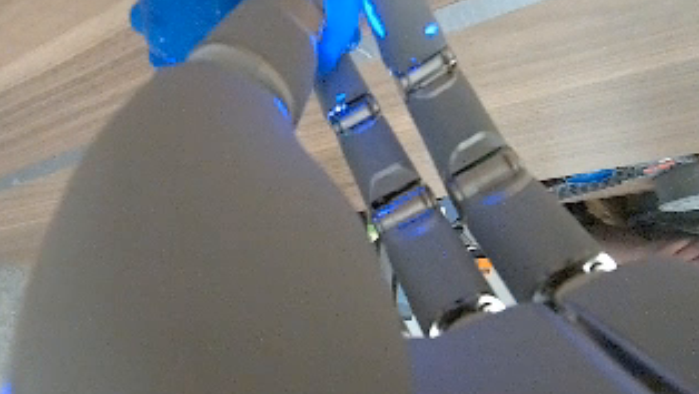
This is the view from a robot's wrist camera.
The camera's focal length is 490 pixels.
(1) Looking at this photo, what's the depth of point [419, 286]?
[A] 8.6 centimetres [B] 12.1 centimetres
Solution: [B] 12.1 centimetres
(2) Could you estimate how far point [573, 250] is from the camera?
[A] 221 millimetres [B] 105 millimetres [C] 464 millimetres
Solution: [B] 105 millimetres
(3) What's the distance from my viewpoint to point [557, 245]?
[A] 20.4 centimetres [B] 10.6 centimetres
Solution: [B] 10.6 centimetres
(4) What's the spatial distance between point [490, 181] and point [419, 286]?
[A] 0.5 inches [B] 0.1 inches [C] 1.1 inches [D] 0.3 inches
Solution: [C] 1.1 inches
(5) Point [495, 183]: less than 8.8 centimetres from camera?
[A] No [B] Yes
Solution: [A] No
